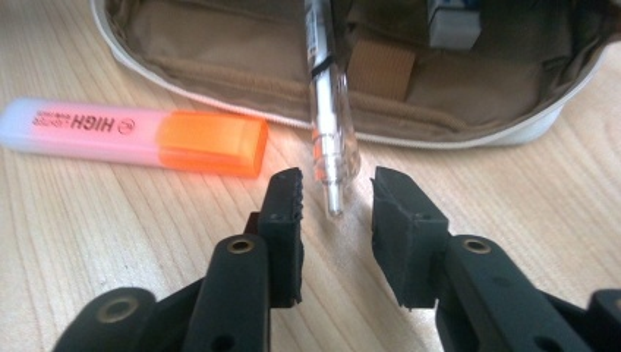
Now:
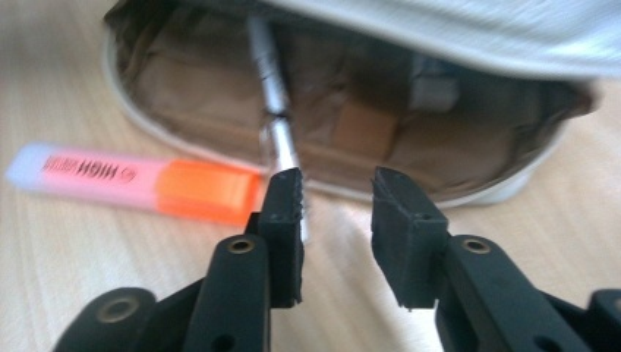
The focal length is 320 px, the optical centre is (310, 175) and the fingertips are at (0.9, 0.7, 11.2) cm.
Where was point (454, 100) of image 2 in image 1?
[476, 36]
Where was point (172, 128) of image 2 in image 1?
[169, 75]
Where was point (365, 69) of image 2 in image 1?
[382, 3]
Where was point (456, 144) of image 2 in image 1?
[478, 82]
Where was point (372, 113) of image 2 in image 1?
[388, 51]
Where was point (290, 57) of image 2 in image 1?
out of view
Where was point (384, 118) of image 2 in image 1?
[401, 55]
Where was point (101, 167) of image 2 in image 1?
[96, 121]
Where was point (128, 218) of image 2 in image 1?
[128, 174]
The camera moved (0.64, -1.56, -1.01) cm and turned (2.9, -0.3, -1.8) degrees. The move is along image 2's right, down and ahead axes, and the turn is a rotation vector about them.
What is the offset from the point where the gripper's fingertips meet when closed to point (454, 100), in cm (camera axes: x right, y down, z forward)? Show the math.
In image 1: (476, 36)
Lens distortion: small
Without the rotation = (476, 36) rotated by (-2.9, 0.3, 1.8) degrees = (479, 60)
Disparity in y = 60 - 100 = -40 px
Pixels from centre = 60 - 175 = -115 px
Depth = (focal length × move down - pixels from centre × move ahead) / disparity = (320 × (-1.56) - (-115) × (-1.01)) / (-40) = (-499.2 - 116.15) / (-40) = -615.35 / (-40) = 15.4 cm
Right of the camera = (x - centre x) × depth / focal length = (454 - 310) × 15.4 / 320 = 6.9 cm
Down from the camera = (y - centre y) × depth / focal length = (100 - 175) × 15.4 / 320 = -3.6 cm
From the fingertips = (right, down, depth) - fingertips = (6.9, -3.6, 15.4) - (0.9, 0.7, 11.2) = (6.0, -4.3, 4.2) cm
Is that point where the fingertips would close? no
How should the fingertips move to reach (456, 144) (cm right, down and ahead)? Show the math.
In image 1: (478, 82)
Lens distortion: small
Without the rotation = (478, 82) rotated by (-2.9, 0.3, 1.8) degrees = (481, 104)
Disparity in y = 104 - 144 = -40 px
Pixels from centre = 104 - 175 = -71 px
Depth = (focal length × move down - pixels from centre × move ahead) / disparity = (320 × (-1.56) - (-71) × (-1.01)) / (-40) = (-499.2 - 71.71) / (-40) = -570.91 / (-40) = 14.3 cm
Right of the camera = (x - centre x) × depth / focal length = (456 - 310) × 14.3 / 320 = 6.5 cm
Down from the camera = (y - centre y) × depth / focal length = (144 - 175) × 14.3 / 320 = -1.4 cm
From the fingertips = (right, down, depth) - fingertips = (6.5, -1.4, 14.3) - (0.9, 0.7, 11.2) = (5.6, -2.1, 3.1) cm
Is that point where the fingertips would close? no
